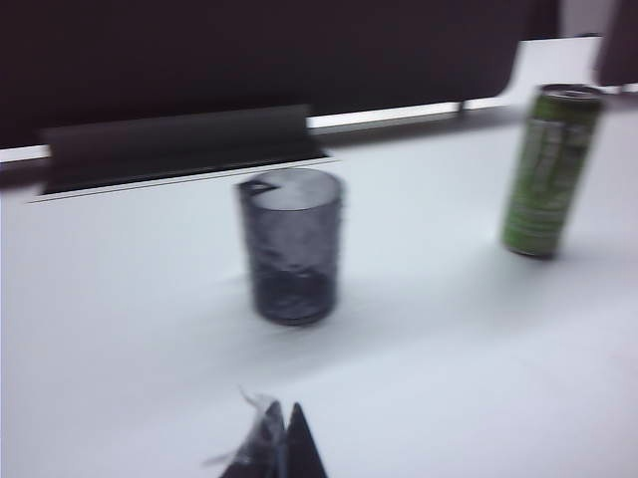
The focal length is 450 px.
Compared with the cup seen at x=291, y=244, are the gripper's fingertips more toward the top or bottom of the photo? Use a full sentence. The gripper's fingertips are nearer the bottom of the photo than the cup seen at x=291, y=244.
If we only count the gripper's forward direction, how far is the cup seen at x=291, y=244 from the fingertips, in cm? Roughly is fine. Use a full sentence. In the gripper's forward direction, the gap from the tips to the cup seen at x=291, y=244 measures 20 centimeters.
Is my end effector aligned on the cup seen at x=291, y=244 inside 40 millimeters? Nope
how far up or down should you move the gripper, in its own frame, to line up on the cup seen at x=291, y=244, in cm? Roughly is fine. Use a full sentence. The up/down move of the end effector in its own frame that lines it up with the cup seen at x=291, y=244 is 7 centimeters down.
